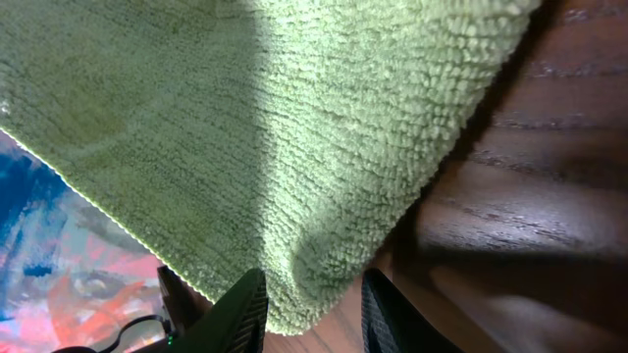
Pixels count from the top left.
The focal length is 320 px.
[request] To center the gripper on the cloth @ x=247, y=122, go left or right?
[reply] Left.
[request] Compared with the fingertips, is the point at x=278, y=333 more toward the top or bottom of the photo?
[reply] Bottom.
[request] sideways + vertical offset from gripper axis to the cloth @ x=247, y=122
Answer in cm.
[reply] 2.3 centimetres left and 4.1 centimetres up.
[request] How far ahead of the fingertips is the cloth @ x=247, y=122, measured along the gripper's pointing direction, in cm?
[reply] 4.0 centimetres.
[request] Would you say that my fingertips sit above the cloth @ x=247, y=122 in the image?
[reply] No.
